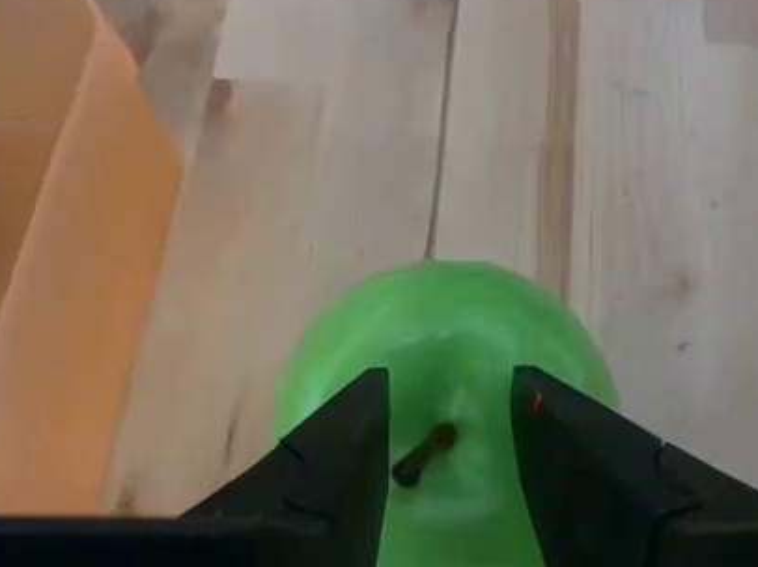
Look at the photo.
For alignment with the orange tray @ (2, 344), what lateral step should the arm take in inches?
Approximately 3.7 inches left.

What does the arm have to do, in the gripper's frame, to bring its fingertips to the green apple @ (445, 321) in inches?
It needs 0.0 inches left, 0.3 inches up and 0.4 inches forward.

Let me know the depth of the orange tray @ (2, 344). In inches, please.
Estimated at 5.0 inches.

